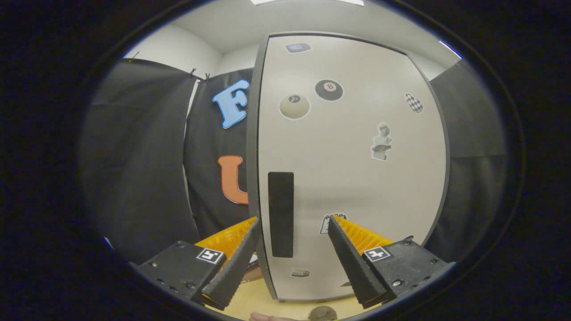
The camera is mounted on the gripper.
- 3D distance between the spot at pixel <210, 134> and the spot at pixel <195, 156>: 227 millimetres
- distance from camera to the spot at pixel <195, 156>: 971 millimetres
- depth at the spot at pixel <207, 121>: 964 millimetres
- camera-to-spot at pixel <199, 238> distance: 957 millimetres
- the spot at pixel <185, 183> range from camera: 965 millimetres
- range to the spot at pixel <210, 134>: 968 millimetres
